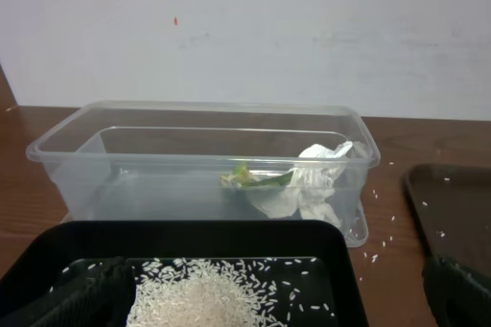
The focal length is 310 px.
In the photo, the black tray at pixel (76,244) is found to the left of the gripper.
The axial distance from the jaws to the black tray at pixel (76,244) is 15.5 centimetres.
